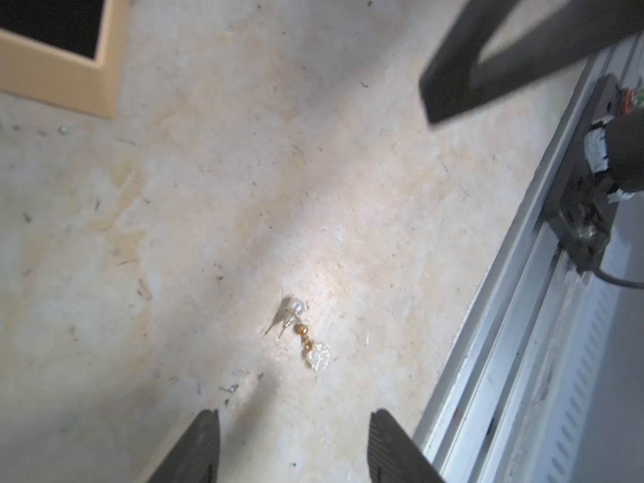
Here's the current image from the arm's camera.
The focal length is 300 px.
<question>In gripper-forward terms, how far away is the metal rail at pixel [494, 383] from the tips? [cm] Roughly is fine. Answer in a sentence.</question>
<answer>Ignoring sideways offset, the metal rail at pixel [494, 383] is ahead of the fingertips along the gripper's pointing direction by 7 cm.</answer>
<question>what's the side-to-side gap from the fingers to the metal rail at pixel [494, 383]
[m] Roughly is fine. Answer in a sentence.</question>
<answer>The left/right gap between the gripper fingers and the metal rail at pixel [494, 383] measures 0.13 m to the right.</answer>
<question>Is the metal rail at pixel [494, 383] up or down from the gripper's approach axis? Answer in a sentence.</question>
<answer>To aim directly at the metal rail at pixel [494, 383], the end effector must shift, in its own frame, down.</answer>
